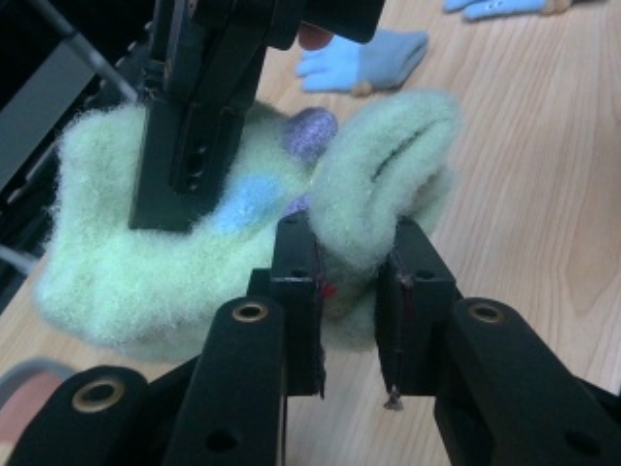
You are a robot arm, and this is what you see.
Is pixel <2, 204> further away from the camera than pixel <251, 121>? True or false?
True.
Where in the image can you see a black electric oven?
No black electric oven in view, so I can't say.
